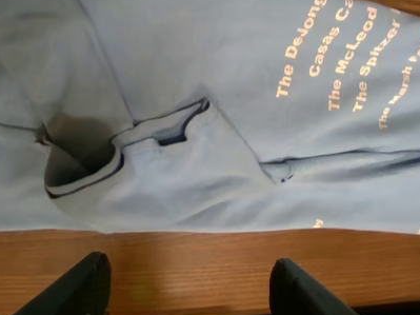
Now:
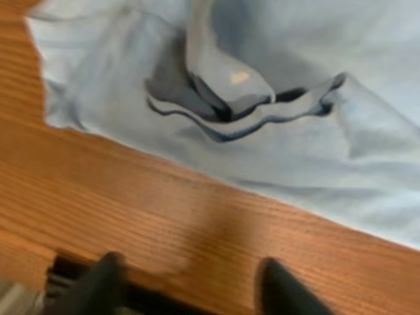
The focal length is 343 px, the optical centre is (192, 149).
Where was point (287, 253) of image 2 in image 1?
[182, 262]
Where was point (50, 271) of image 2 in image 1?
out of view
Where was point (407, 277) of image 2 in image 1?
[273, 246]
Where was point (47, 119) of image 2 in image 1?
out of view
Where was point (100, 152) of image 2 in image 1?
out of view
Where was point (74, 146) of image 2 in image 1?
out of view
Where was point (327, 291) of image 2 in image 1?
[222, 276]
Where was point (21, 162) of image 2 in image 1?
out of view
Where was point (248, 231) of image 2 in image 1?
[144, 258]
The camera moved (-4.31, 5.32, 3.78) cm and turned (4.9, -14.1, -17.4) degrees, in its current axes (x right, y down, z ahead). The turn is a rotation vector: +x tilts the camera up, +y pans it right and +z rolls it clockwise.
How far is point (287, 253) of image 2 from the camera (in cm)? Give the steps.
In image 1: (182, 262)
Lens distortion: small
Corrected for the turn = (182, 262) rotated by (-4.9, 14.1, 17.4) degrees = (227, 301)
Disparity in x = 227 − 287 = -60 px
Pixels from centre = 227 − 192 = 35 px
Depth = (focal length × move right − pixels from centre × move ahead) ÷ disparity = (343 × (-4.31) − 35 × 3.78) ÷ (-60) = (-1478.33 − 132.3) ÷ (-60) = -1610.63 ÷ (-60) = 26.8 cm
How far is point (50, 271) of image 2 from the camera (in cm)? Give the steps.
In image 1: out of view, so can't triangulate
Estimated depth ≈ 30.5 cm
